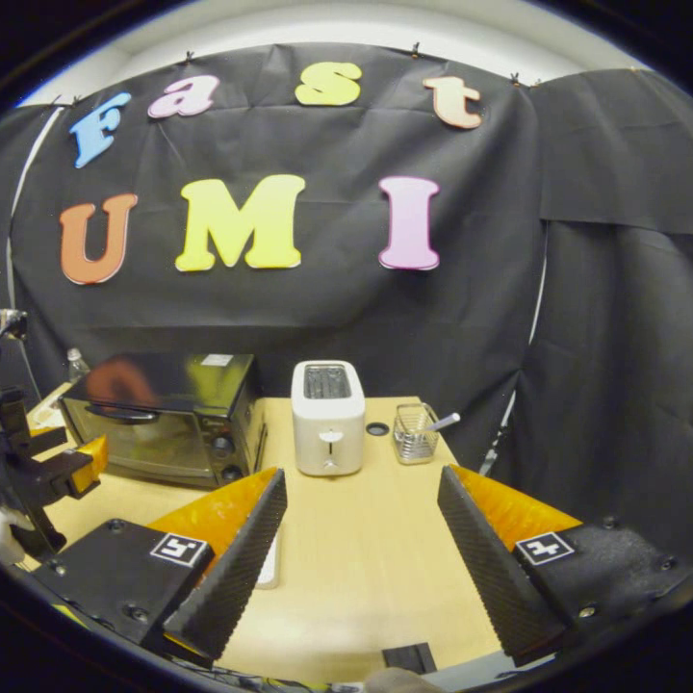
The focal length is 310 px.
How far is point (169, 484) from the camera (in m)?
0.46
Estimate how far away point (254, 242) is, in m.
0.75
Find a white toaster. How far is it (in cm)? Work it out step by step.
Location: (328, 397)
Endpoints: (294, 418), (364, 418)
Apparent size = 364 - 294 = 70 px
Actual size ~ 12.0 cm
Depth = focal length * actual size / apparent size = 310 * 12.0 / 70 = 53.1 cm
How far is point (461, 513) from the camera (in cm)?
10.2
